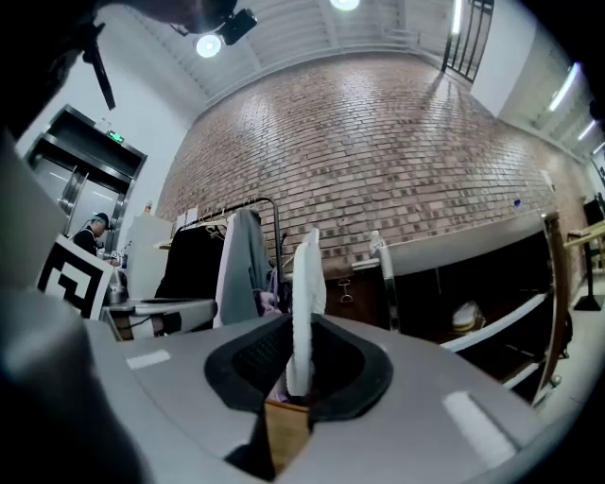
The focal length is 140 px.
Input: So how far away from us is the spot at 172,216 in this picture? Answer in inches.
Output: Approx. 58.9 inches
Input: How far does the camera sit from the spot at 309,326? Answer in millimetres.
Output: Approx. 96 millimetres
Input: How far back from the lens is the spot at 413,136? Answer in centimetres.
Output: Approx. 84.4 centimetres
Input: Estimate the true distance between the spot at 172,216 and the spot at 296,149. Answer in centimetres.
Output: Approx. 179.0 centimetres
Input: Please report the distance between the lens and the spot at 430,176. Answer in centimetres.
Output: Approx. 74.6 centimetres
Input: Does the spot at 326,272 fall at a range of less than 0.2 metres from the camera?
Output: No
